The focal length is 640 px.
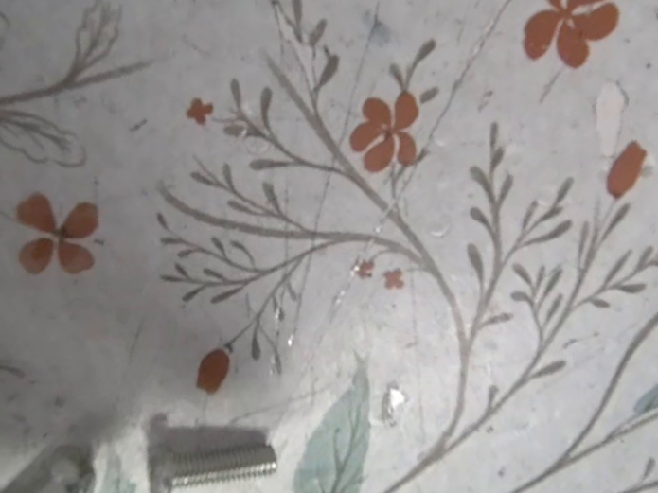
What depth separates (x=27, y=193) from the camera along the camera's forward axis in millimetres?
97

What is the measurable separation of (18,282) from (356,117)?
6.2 cm

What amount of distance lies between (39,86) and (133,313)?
3.8 centimetres

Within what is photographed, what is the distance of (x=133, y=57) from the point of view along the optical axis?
0.314 ft

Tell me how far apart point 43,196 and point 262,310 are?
0.04 meters

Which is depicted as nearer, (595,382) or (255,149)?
(255,149)

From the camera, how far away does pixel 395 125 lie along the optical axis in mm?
111

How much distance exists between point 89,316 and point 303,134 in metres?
0.05

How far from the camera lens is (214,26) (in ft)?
0.32

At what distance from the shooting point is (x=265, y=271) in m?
0.11

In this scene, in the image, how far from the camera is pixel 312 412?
0.12 meters

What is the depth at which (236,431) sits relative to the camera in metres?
0.12

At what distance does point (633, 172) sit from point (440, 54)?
44 millimetres

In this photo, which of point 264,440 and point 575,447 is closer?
point 264,440

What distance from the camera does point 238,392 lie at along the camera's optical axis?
0.379ft

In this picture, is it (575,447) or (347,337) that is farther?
(575,447)

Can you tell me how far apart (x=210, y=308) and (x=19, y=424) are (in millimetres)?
39

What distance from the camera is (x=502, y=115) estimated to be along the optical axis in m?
0.12

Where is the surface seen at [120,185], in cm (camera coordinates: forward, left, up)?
(10.0, 3.4, 0.9)

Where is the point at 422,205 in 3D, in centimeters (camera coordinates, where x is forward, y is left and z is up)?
(11.6, -1.5, 0.7)

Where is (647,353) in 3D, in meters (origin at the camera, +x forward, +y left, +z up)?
(0.138, -0.062, -0.020)
